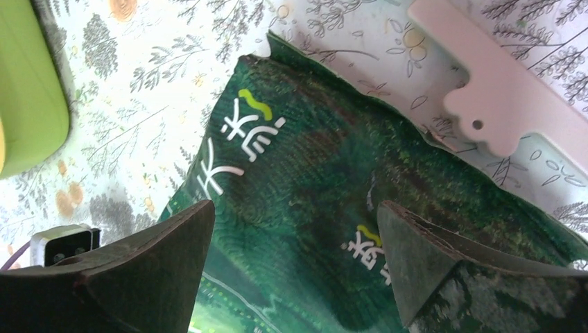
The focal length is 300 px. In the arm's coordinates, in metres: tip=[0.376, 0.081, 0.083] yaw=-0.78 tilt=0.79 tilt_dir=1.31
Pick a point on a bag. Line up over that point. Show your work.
Bag: pixel (312, 173)
Spot straight below the gripper: (310, 196)
Gap right in the picture: about -0.001 m
Gap up in the picture: about 0.011 m
Picture right, in the arm's axes = (cos(yaw), sin(yaw)) = (cos(-0.78), sin(-0.78)) = (0.711, -0.703)
Picture up, in the arm's axes = (-sin(yaw), cos(yaw)) = (0.703, 0.711)
Move = gap right * picture right + gap up * picture up = -0.001 * (0.711, -0.703) + 0.011 * (0.703, 0.711) = (0.007, 0.009) m
New position = tip + move = (0.376, 0.081) + (0.007, 0.009) = (0.383, 0.090) m
Distance to move = sqrt(0.007^2 + 0.009^2) = 0.011 m
Already lined up (within 0.02 m)? 0.011 < 0.02, so yes
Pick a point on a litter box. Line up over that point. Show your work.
Litter box: pixel (28, 90)
Spot straight below the gripper: (310, 196)
Gap right in the picture: about -0.324 m
Gap up in the picture: about 0.066 m
Picture right, in the arm's axes = (cos(yaw), sin(yaw)) = (cos(-0.78), sin(-0.78)) = (0.711, -0.703)
Picture up, in the arm's axes = (-sin(yaw), cos(yaw)) = (0.703, 0.711)
Move = gap right * picture right + gap up * picture up = -0.324 * (0.711, -0.703) + 0.066 * (0.703, 0.711) = (-0.184, 0.275) m
New position = tip + move = (0.376, 0.081) + (-0.184, 0.275) = (0.192, 0.356) m
Distance to move = sqrt((-0.184)^2 + 0.275^2) = 0.331 m
Already lined up (within 0.02 m)? 0.331 >= 0.02, so no
